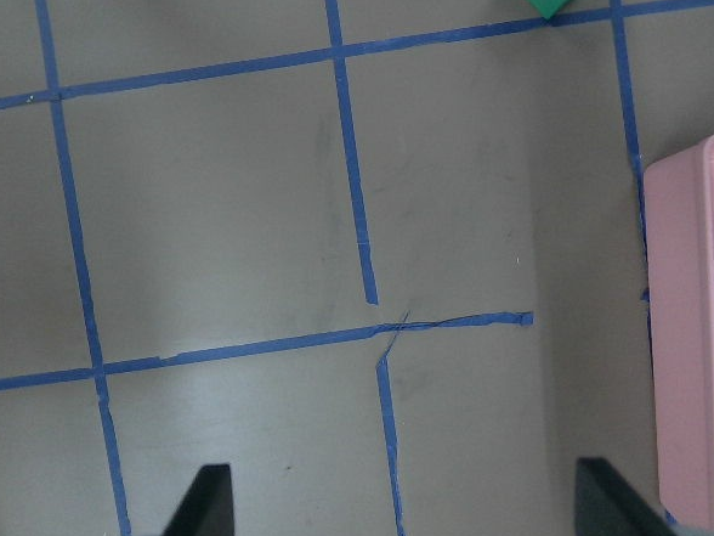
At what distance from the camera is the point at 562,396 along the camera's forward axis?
485 millimetres

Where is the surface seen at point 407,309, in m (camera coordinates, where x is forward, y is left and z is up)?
(0.482, -0.043, -0.035)

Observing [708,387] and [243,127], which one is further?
[243,127]

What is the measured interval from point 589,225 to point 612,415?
165 mm

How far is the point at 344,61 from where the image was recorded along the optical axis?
0.473 metres

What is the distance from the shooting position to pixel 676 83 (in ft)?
1.549

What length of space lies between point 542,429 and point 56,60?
52.0 centimetres

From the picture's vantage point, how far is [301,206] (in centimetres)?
47.9

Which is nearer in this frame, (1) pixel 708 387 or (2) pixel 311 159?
(1) pixel 708 387

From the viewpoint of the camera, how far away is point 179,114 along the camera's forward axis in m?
0.476

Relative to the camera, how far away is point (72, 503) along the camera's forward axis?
1.616 ft

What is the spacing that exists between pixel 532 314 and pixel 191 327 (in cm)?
29.2

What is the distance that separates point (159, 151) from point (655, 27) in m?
0.428

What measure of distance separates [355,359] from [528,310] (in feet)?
0.506

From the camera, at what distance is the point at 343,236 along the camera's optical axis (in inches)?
18.90

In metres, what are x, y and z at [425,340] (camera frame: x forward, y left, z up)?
(0.483, -0.059, -0.063)

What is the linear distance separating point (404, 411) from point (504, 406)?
8.6 centimetres

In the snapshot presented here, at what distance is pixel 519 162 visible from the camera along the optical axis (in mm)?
476

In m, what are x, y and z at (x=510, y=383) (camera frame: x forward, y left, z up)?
(0.484, -0.132, -0.099)

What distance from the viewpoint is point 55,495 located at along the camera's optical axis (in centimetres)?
49.2

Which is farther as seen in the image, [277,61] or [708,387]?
[277,61]
